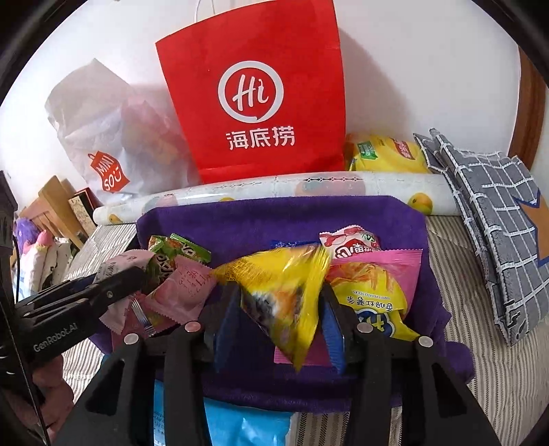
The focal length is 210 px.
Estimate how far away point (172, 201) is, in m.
0.272
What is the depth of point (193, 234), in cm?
26.4
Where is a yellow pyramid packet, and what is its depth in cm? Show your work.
Position in the image: (283, 281)
Edge pixels: (255, 321), (329, 257)
Apparent span = √((329 − 255)² + (321 − 257)²) = 98 px
Actual span ≈ 5.3 cm
Distance from the camera = focal length × actual span / apparent span = 210 × 5.3 / 98 = 11.4 cm
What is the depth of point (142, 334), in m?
0.145
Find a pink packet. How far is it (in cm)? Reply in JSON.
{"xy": [180, 297], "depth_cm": 16.7}
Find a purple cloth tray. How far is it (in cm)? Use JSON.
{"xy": [235, 230], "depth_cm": 25.7}
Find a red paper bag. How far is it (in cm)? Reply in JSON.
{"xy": [254, 76], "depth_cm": 19.6}
